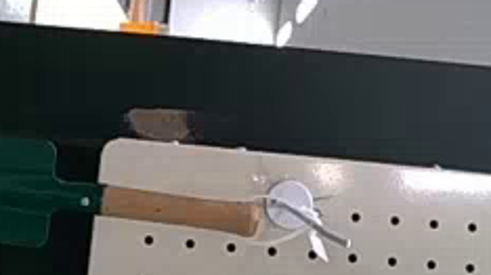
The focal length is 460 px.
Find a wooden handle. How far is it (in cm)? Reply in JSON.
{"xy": [133, 204], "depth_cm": 26.1}
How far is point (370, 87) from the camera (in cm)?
38.8
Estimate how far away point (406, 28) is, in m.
3.001
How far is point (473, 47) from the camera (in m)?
2.473
